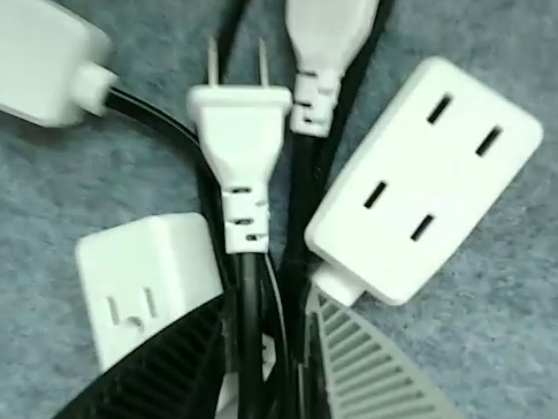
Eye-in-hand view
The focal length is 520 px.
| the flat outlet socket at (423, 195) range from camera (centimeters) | 11.2 |
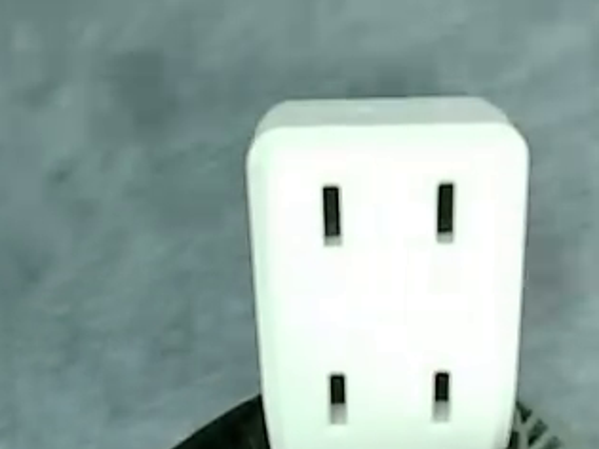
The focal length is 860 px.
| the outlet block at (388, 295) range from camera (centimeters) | 9.9 |
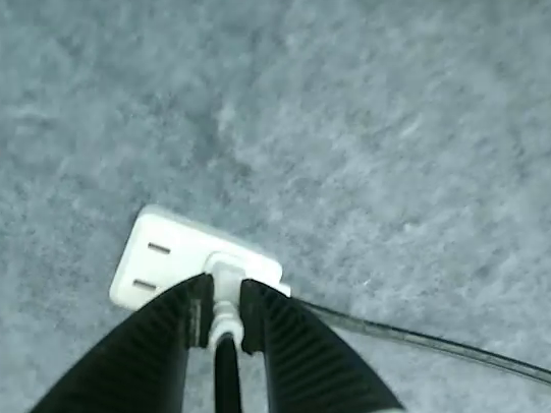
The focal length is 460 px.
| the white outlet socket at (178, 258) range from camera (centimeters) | 16.7 |
